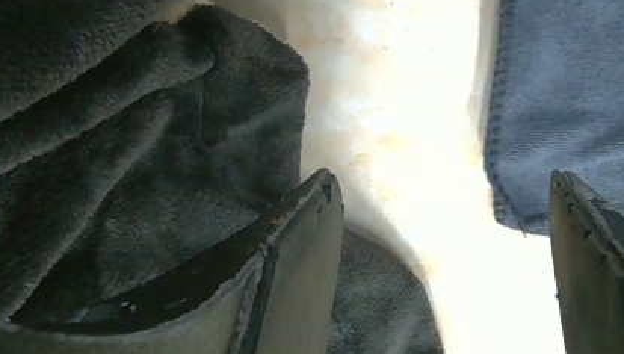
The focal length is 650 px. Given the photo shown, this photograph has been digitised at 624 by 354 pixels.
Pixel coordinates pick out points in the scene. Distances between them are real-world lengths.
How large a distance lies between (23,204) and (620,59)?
0.203 m

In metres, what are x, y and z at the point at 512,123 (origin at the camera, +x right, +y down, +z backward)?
(0.080, -0.021, -0.251)

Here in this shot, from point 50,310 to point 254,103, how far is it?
79mm

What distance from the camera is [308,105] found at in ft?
0.849

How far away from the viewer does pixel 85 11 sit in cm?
14.1

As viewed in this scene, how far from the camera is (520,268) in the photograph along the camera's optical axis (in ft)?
0.911

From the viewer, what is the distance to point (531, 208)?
0.265 meters

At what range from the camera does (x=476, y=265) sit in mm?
279

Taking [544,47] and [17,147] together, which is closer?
[17,147]

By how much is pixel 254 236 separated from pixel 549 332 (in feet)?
0.733

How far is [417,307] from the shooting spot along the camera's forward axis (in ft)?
0.894

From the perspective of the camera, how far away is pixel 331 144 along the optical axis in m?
0.264

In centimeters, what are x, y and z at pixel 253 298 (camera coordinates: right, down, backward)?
(-0.7, 1.5, -8.6)

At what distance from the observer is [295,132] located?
0.238 metres

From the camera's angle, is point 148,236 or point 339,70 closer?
point 148,236

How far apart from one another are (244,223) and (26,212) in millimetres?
76

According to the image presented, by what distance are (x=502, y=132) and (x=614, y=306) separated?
0.563ft

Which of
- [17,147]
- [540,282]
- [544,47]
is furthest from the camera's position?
[540,282]

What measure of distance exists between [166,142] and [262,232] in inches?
4.14

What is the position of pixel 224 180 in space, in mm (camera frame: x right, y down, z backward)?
(-27, 1, -225)

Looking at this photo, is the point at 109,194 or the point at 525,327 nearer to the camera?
the point at 109,194

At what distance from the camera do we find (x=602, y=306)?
9.5cm

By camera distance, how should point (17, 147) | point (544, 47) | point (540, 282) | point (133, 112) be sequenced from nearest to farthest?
point (17, 147) < point (133, 112) < point (544, 47) < point (540, 282)
